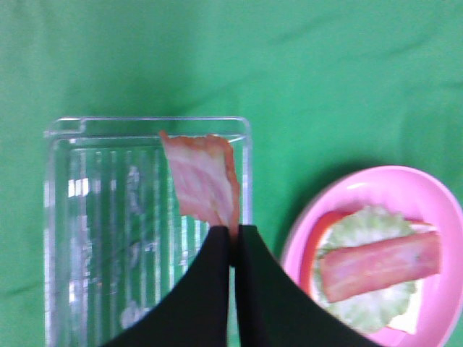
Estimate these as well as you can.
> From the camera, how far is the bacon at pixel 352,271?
31.3 cm
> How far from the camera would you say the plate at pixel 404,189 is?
34.9 cm
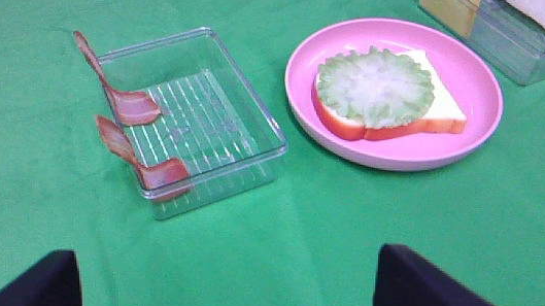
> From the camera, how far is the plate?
53.1 cm
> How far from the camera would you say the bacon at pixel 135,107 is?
53.5 cm
